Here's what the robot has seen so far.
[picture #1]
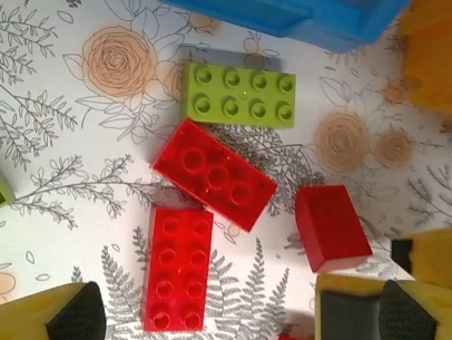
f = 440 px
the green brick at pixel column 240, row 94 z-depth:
24.1 centimeters.
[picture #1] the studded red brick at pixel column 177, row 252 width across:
3.2 centimeters.
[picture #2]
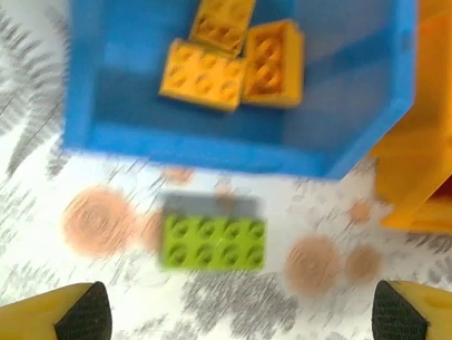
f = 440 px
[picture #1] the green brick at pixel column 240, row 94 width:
3.2 centimeters.
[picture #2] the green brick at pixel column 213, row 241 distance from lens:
26.0 centimeters.
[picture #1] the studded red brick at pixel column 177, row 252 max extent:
6.4 centimeters.
